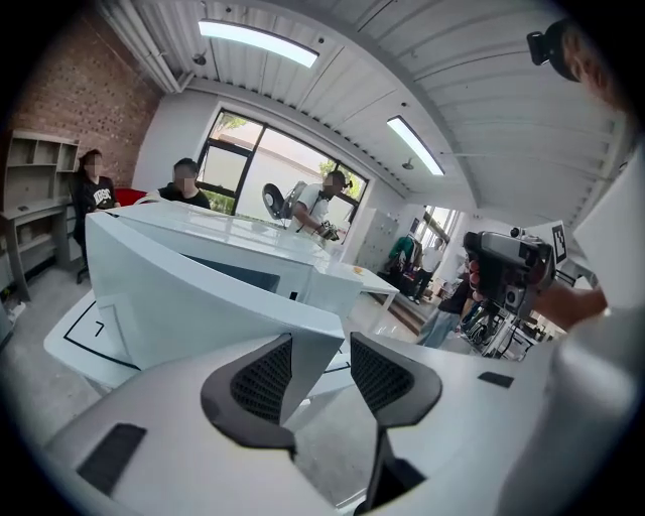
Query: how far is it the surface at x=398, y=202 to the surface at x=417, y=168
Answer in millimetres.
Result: 1380 millimetres
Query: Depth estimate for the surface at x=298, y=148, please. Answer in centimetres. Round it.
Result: 279 centimetres
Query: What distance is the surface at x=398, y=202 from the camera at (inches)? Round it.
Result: 154 inches
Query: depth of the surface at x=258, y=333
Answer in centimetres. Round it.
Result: 9 centimetres
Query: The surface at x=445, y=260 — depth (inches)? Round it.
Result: 243 inches
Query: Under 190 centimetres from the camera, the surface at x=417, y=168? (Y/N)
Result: N
